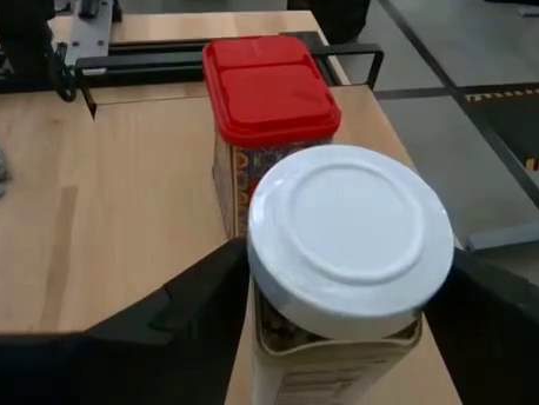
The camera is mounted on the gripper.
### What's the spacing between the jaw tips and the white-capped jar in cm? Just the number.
2.9

